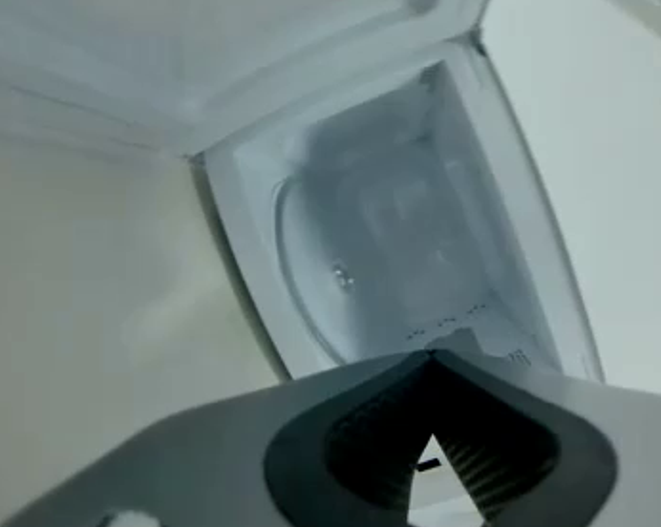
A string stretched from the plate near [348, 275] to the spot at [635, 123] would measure 683 mm.
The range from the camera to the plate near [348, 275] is 378 mm.
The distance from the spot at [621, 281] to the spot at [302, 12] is 693 mm.
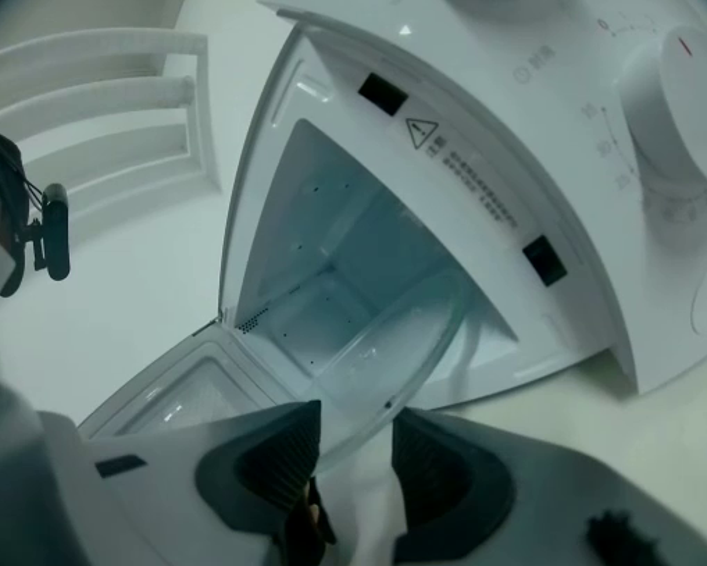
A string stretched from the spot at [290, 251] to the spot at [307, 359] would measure 178 mm.
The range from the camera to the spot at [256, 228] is 152 mm.
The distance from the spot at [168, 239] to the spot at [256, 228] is 645 mm.
